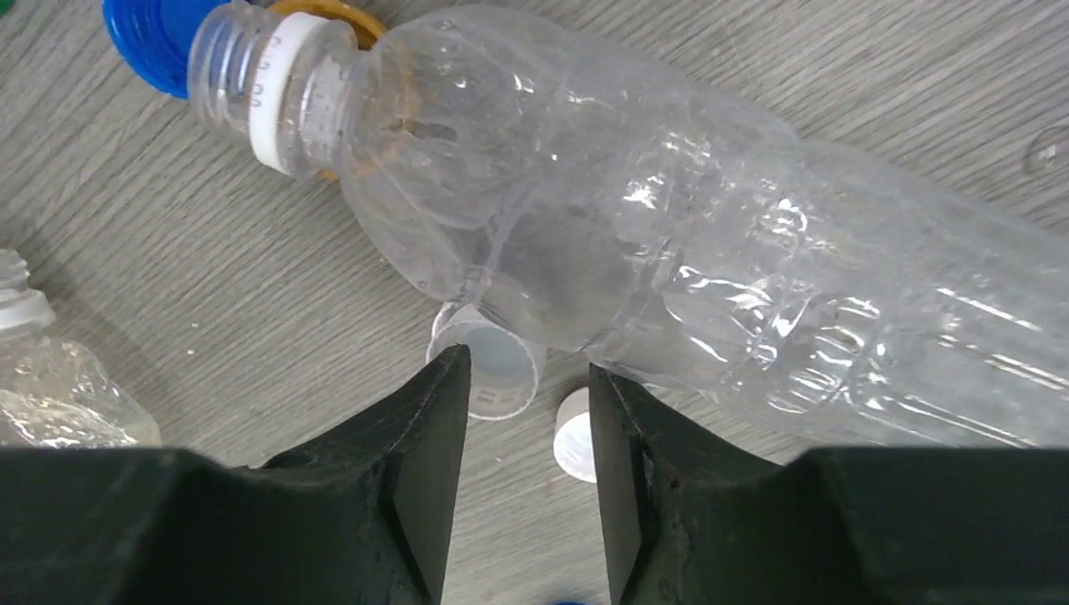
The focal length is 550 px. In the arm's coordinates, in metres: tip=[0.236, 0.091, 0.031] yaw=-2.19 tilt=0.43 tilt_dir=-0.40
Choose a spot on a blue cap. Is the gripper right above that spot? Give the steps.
Blue cap: at (140, 37)
Spot straight below the gripper: (534, 324)
Offset right in the picture ~ -0.093 m
Offset up in the picture ~ 0.080 m
Picture right, in the arm's axes = (cos(yaw), sin(yaw)) = (cos(-2.19), sin(-2.19)) = (-0.580, -0.814)
Picture up, in the arm's axes = (-sin(yaw), cos(yaw)) = (0.814, -0.580)
Move = offset right * picture right + offset up * picture up = -0.093 * (-0.580, -0.814) + 0.080 * (0.814, -0.580) = (0.119, 0.029) m
New position = tip + move = (0.236, 0.091) + (0.119, 0.029) = (0.355, 0.120) m
Distance to move = sqrt(0.119**2 + 0.029**2) = 0.122 m
Lined up (within 0.02 m)? 0.122 >= 0.02, so no
